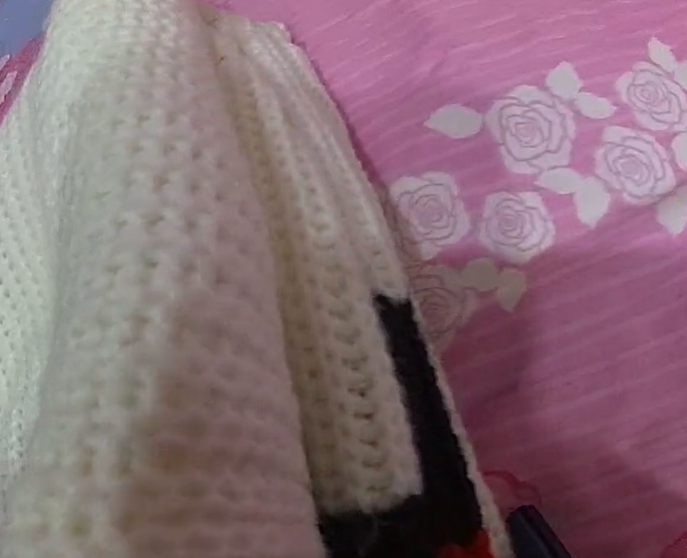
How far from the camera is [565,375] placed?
0.107 meters

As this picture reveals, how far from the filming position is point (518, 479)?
0.105 metres

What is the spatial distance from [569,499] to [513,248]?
0.199 feet

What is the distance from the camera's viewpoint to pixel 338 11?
0.171 meters

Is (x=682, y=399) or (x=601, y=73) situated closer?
(x=682, y=399)

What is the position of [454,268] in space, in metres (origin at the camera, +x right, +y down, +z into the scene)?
(0.028, -0.003, 0.126)

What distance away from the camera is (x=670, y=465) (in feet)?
0.297

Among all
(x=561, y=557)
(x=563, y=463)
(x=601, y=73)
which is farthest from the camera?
(x=601, y=73)

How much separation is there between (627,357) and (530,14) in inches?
4.16

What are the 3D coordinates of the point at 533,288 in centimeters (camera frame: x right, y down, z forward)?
(4.5, 0.1, 11.6)

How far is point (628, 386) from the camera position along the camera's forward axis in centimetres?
10.0

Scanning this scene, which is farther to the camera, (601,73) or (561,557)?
(601,73)

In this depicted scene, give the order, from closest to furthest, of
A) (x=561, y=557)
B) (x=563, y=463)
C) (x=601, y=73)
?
(x=561, y=557), (x=563, y=463), (x=601, y=73)

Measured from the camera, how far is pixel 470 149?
13.3cm

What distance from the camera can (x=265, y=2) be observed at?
0.630 feet

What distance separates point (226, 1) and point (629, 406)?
8.73 inches

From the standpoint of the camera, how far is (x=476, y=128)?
13.4cm

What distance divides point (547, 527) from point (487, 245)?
0.068 metres

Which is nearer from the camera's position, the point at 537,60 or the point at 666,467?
the point at 666,467

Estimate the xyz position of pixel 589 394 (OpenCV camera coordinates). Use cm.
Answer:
(5.6, 2.4, 10.4)

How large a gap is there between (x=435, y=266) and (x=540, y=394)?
0.041 meters

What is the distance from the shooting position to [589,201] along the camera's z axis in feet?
0.380

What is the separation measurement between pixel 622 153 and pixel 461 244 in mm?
50
